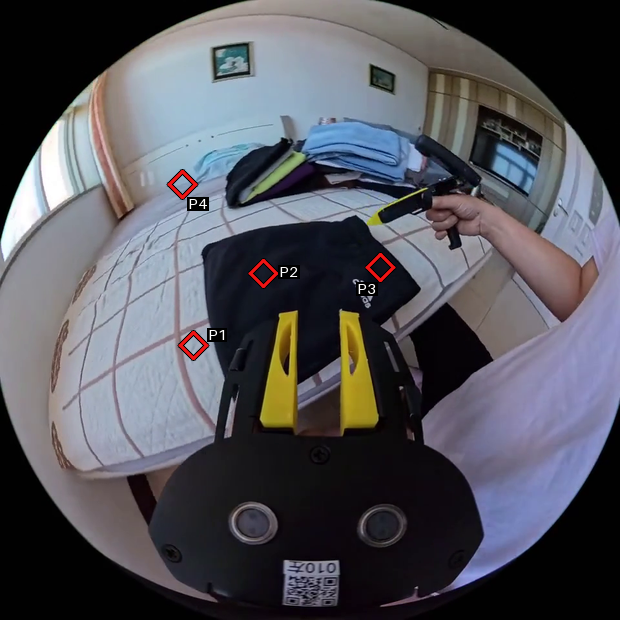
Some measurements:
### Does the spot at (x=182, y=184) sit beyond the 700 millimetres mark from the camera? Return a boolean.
true

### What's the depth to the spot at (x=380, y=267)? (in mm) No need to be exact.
366 millimetres

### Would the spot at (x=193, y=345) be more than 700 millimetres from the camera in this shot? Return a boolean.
false

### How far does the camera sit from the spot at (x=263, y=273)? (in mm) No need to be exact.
357 millimetres

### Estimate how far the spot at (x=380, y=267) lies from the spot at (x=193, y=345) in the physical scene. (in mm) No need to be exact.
428 millimetres

